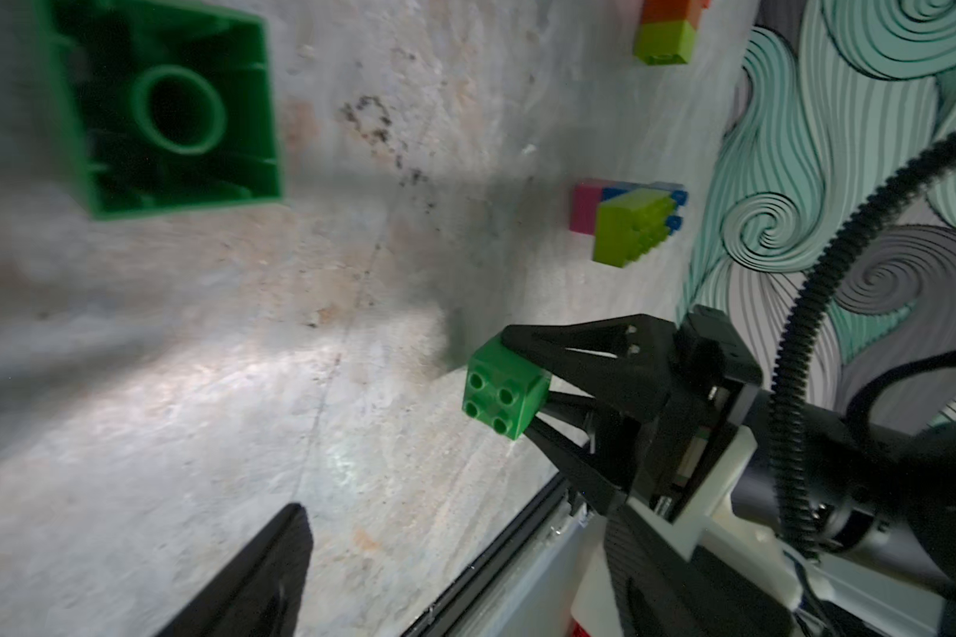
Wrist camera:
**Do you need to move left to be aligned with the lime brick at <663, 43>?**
no

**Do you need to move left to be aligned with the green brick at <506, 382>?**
no

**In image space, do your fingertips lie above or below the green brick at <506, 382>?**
The fingertips appear below the green brick at <506, 382> in the shot.

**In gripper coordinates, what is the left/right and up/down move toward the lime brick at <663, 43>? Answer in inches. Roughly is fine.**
It's 6 inches to the right and 4 inches up in the gripper's frame.

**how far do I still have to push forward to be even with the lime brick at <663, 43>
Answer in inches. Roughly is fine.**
Around 10 inches to go.

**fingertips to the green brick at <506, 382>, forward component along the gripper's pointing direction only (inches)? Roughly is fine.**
4 inches ahead.

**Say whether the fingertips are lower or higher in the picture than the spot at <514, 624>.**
The fingertips are higher in the picture.

